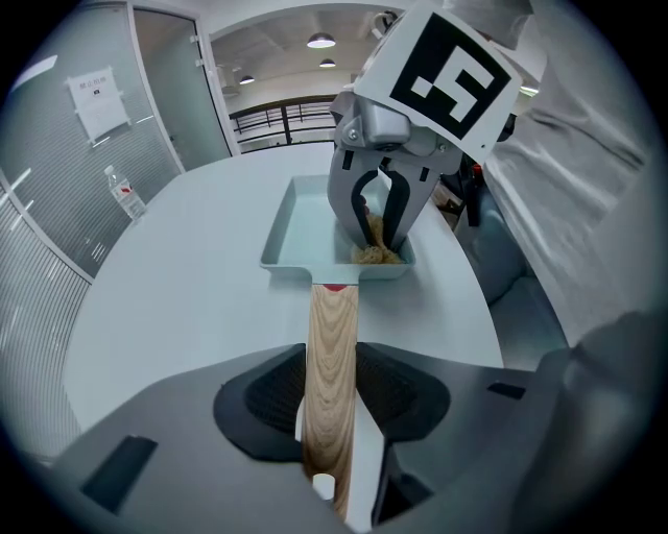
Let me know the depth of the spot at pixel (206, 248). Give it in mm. 218 millimeters
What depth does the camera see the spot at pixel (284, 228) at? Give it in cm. 22 centimeters
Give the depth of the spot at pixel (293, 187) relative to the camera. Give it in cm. 25 centimeters
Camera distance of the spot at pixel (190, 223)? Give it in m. 0.26 meters
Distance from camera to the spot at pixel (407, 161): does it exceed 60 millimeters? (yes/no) yes
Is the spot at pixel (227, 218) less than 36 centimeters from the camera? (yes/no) yes
